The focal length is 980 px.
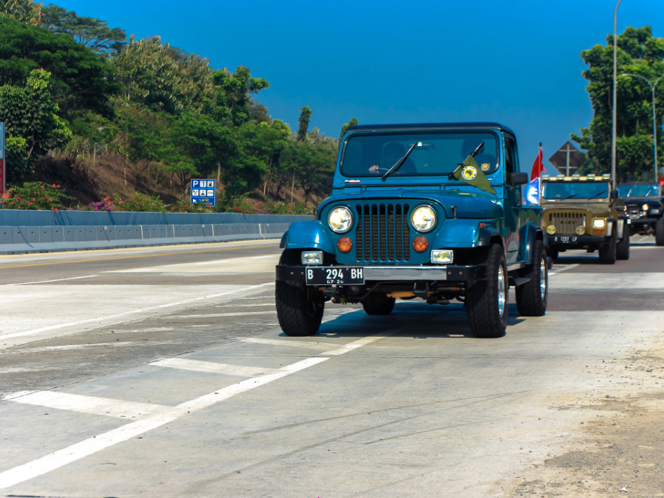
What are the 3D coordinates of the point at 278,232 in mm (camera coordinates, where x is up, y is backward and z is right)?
(859, -50956, -2772)

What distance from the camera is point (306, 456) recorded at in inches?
208

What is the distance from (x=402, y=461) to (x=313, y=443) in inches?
25.0

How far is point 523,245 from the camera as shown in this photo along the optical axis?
11.4 metres

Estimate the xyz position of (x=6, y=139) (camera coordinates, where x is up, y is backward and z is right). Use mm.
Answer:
(5515, -49602, -16385)

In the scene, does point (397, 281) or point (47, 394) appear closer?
point (47, 394)

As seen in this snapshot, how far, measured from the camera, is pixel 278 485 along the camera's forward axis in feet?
15.5

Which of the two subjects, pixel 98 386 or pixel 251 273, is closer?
pixel 98 386

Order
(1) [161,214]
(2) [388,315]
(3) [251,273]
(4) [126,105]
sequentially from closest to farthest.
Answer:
(2) [388,315] < (3) [251,273] < (1) [161,214] < (4) [126,105]

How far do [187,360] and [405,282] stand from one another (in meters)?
2.24

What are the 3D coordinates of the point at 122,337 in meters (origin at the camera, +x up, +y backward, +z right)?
(-0.92, -10.20, -2.17)

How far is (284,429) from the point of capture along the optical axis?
588 centimetres

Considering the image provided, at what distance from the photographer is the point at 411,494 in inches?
179

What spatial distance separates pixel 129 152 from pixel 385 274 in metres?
62.3

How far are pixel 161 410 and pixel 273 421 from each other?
2.85ft

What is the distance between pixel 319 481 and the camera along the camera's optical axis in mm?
4794

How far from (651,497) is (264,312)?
8.55 meters

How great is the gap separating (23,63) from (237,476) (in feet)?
171

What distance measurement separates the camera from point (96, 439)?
5.70 metres

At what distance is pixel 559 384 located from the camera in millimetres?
7343

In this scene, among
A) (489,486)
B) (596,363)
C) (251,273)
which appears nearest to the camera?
(489,486)

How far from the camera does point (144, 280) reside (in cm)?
1795

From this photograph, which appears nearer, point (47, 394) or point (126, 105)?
point (47, 394)
